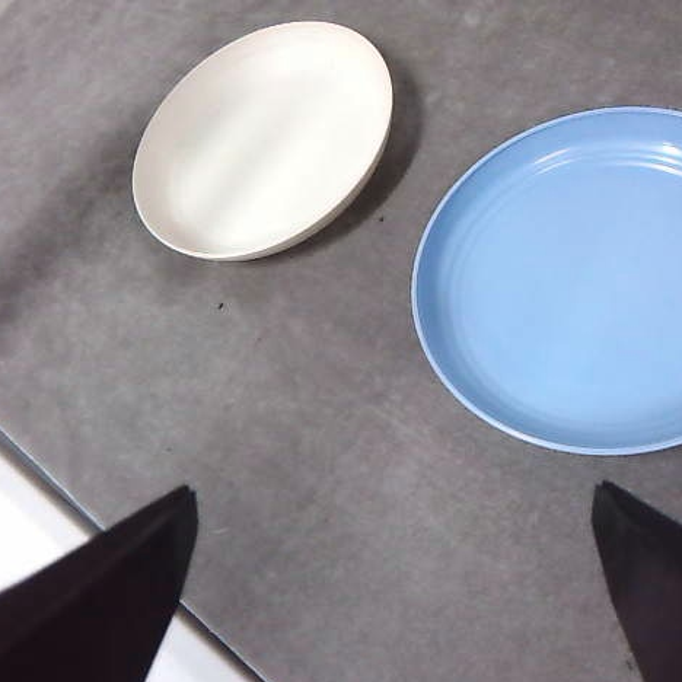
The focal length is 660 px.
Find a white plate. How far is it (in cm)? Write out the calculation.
Location: (264, 142)
Edges: (164, 242), (366, 40)
Apparent size = sqrt((366 - 164)**2 + (242 - 40)**2) = 286 px
True size ~ 19.7 cm
Depth = focal length * true size / apparent size = 660 * 19.7 / 286 = 45.5 cm
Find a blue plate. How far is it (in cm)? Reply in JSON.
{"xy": [621, 270], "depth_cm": 35.4}
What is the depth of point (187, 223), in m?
0.465
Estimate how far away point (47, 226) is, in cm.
53.2
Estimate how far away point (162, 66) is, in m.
0.570
